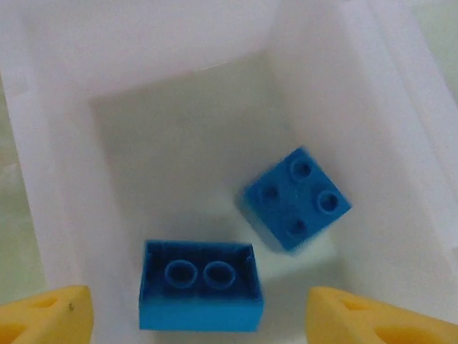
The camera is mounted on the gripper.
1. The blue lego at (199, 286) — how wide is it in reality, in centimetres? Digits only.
4.4
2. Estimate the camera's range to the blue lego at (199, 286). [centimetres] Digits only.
13.2
